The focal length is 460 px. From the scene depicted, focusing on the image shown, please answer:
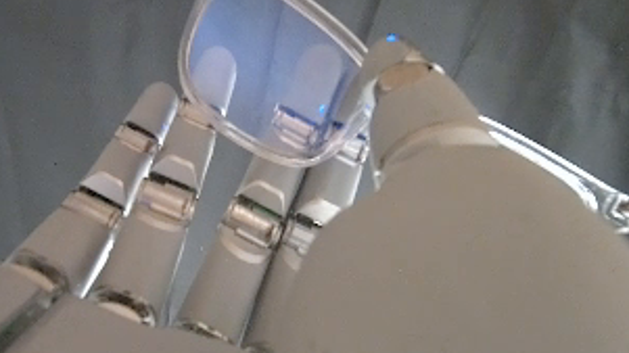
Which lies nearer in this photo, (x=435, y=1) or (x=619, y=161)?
(x=435, y=1)

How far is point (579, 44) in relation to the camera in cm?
55.5

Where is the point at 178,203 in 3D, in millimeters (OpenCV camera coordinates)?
(-39, 7, 126)

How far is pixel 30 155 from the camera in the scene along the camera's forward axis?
0.514m

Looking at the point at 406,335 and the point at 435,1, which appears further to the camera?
the point at 435,1

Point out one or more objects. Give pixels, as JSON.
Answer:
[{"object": "glasses", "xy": [266, 53]}]

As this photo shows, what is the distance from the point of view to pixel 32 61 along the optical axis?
46.2 cm

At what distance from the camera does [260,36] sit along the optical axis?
0.144 metres

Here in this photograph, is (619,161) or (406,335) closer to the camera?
(406,335)

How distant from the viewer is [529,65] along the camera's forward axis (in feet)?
1.827

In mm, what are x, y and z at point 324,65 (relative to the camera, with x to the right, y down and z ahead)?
(2, -30, 145)

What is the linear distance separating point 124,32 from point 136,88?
0.186 feet

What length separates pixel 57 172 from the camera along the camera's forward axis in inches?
20.90

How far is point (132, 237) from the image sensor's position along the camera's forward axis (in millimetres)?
114

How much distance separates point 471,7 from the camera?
1.684 feet

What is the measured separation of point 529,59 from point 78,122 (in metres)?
0.496
